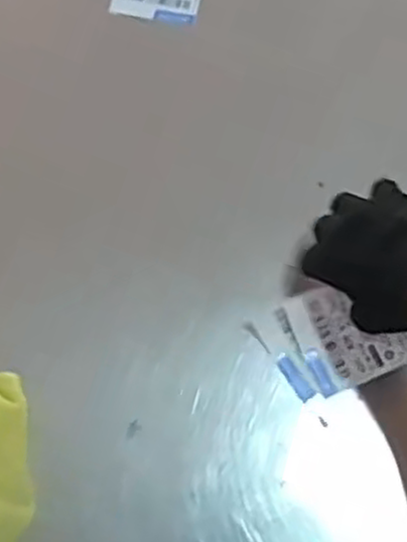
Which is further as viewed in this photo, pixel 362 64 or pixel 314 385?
pixel 362 64

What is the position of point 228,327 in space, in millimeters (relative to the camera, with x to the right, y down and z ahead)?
(18, 41, 568)

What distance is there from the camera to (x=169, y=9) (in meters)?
0.661

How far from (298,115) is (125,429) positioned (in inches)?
14.46

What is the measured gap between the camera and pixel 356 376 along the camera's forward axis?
22.04 inches

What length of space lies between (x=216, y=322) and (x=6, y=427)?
0.540ft

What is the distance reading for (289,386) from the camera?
555mm

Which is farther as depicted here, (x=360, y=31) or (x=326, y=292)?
(x=360, y=31)

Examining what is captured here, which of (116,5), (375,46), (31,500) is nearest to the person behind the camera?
(31,500)

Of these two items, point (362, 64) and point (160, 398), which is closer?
point (160, 398)

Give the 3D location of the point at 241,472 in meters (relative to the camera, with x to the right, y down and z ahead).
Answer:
(0.026, 0.140, 0.548)

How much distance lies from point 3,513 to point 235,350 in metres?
0.190

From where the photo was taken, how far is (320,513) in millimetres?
536

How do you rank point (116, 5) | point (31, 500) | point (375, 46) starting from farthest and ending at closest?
point (375, 46) > point (116, 5) > point (31, 500)

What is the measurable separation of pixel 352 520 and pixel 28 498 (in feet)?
0.710

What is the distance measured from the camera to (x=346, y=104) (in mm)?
746

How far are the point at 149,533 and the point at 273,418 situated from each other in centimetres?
11.5

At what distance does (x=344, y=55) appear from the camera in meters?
0.735

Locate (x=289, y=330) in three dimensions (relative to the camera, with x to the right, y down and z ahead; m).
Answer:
(0.063, 0.043, 0.562)

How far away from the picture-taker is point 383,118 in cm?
74.7

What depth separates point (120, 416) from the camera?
1.826 ft

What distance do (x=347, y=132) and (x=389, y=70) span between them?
0.073m

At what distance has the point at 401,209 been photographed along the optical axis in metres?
0.506
